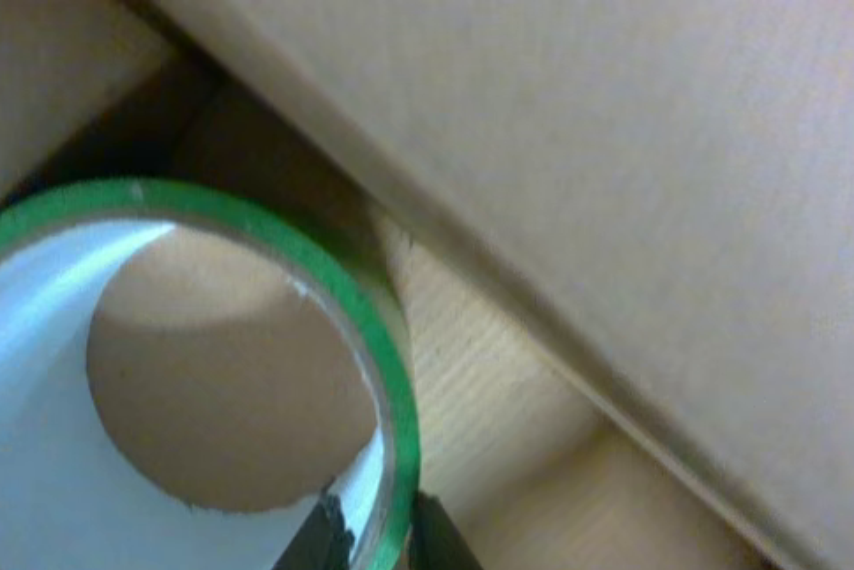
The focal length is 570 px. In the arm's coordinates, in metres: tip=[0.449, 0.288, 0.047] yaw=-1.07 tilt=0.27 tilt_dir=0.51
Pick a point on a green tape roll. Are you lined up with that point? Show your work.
Green tape roll: at (23, 274)
Going straight down, the gripper lands at: (380, 524)
Gap right in the picture ≈ -0.062 m
Gap up in the picture ≈ 0.041 m
Picture right, in the arm's axes = (cos(yaw), sin(yaw)) = (cos(-1.07), sin(-1.07)) = (0.480, -0.877)
Picture up, in the arm's axes = (-sin(yaw), cos(yaw)) = (0.877, 0.480)
Move = gap right × picture right + gap up × picture up = -0.062 × (0.480, -0.877) + 0.041 × (0.877, 0.480) = (0.006, 0.074) m
Target = tip + move = (0.449, 0.288) + (0.006, 0.074) = (0.455, 0.362) m
Length of the move = √(0.006² + 0.074²) = 0.074 m
Lined up (within 0.02 m)? 0.074 ≥ 0.02, so no
